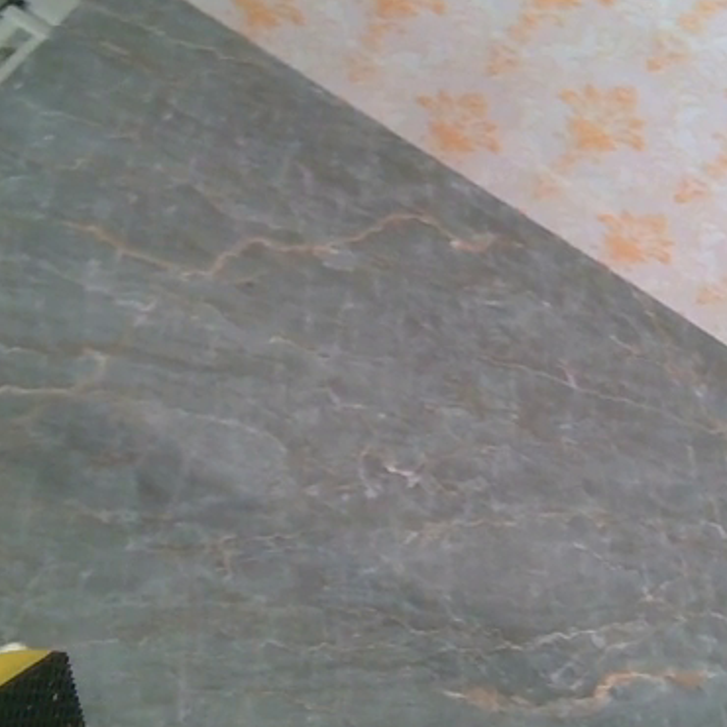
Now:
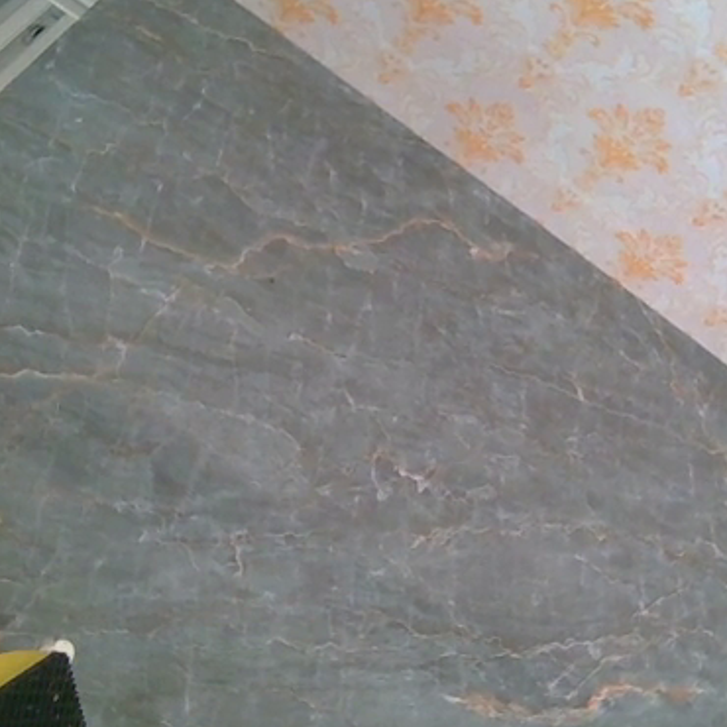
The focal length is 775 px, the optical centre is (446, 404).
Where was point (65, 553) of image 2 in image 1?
[52, 565]
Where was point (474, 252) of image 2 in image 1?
[455, 244]
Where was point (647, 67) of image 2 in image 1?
[612, 44]
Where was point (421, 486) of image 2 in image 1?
[411, 481]
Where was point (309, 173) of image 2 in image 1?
[283, 176]
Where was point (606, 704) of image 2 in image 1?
[613, 693]
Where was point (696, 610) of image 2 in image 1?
[703, 593]
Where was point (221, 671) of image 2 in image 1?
[214, 676]
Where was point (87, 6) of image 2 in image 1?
[53, 26]
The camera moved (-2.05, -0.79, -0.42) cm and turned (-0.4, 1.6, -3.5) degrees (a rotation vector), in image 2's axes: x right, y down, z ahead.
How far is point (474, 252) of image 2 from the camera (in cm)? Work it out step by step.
Match in image 1: (455, 244)
Lens distortion: small
Corrected for the turn = (455, 244) rotated by (0.4, -1.6, 3.5) degrees = (443, 239)
Disparity in x = 443 - 474 = -31 px
Pixels from centre = 443 - 446 = -3 px
Depth = (focal length * move right - pixels from centre * move ahead) / disparity = (775 * (-2.05) - (-3) * (-0.42)) / (-31) = (-1588.75 - 1.26) / (-31) = -1590.01 / (-31) = 51.3 cm
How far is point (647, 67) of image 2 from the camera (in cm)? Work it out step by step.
Match in image 1: (612, 44)
Lens distortion: small
Corrected for the turn = (612, 44) rotated by (0.4, -1.6, 3.5) degrees = (612, 50)
Disparity in x = 612 - 647 = -35 px
Pixels from centre = 612 - 446 = 166 px
Depth = (focal length * move right - pixels from centre * move ahead) / disparity = (775 * (-2.05) - 166 * (-0.42)) / (-35) = (-1588.75 - (-69.72)) / (-35) = -1519.03 / (-35) = 43.4 cm
